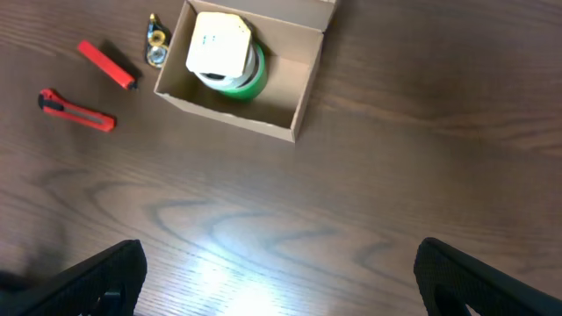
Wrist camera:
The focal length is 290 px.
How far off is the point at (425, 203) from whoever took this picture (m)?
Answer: 0.421
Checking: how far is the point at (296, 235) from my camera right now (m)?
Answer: 0.431
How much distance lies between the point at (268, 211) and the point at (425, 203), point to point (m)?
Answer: 0.235
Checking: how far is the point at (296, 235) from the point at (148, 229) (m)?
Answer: 0.234
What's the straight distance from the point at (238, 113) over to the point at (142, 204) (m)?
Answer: 0.213
